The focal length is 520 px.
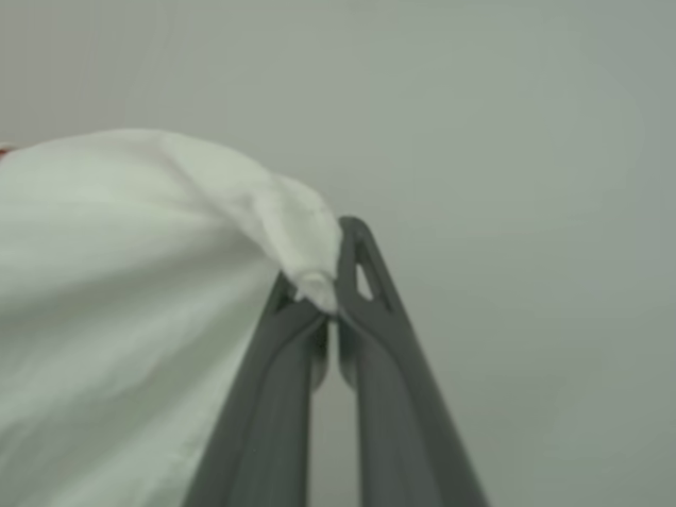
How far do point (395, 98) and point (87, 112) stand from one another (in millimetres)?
158

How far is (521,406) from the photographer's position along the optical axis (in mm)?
321

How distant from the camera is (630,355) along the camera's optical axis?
0.307m

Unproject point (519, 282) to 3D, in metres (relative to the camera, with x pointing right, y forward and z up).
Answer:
(0.100, 0.290, -0.015)

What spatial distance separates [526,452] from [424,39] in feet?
0.839

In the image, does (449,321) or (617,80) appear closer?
(617,80)

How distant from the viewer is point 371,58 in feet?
0.810

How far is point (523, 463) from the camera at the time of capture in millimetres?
338

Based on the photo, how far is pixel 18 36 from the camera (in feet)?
0.798

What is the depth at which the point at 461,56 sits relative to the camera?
24.6cm

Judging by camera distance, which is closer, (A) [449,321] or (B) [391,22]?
(B) [391,22]

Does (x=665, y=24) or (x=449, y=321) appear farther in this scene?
(x=449, y=321)

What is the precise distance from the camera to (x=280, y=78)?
25.0 cm

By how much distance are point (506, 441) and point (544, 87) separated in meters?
0.213

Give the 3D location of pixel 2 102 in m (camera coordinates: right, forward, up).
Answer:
(-0.174, 0.255, 0.078)

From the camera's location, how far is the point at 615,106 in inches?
10.02

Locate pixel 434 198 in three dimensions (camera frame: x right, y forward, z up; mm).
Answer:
(51, 272, 30)

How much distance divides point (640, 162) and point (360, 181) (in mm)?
145

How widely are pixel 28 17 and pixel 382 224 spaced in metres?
0.207

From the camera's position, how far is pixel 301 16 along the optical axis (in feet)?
0.786

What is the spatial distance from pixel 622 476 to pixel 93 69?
39.5 cm
